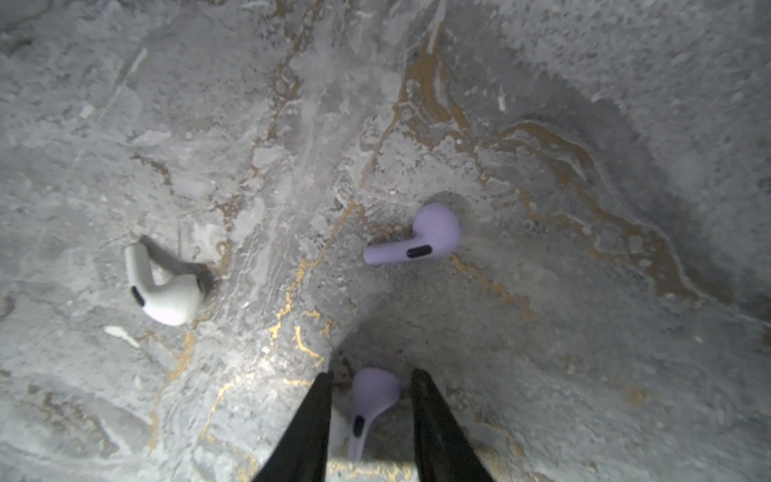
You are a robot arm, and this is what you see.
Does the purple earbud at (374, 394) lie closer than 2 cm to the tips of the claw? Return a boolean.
true
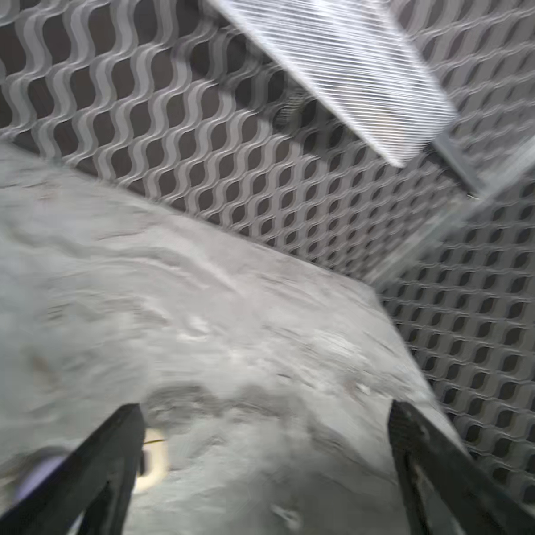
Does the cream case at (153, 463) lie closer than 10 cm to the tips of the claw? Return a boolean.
false
